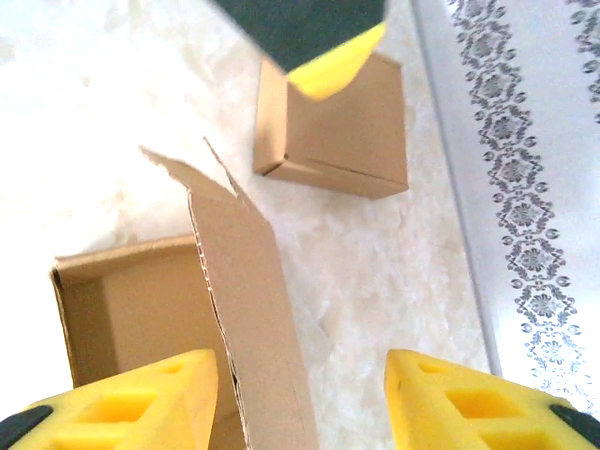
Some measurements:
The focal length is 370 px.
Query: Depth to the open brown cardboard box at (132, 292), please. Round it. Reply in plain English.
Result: Relative to the camera, the open brown cardboard box at (132, 292) sits at a depth of 28 cm.
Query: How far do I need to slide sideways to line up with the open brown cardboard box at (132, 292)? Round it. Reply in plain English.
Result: Relative to the jaws, the side-to-side position of the open brown cardboard box at (132, 292) is 13 cm left.
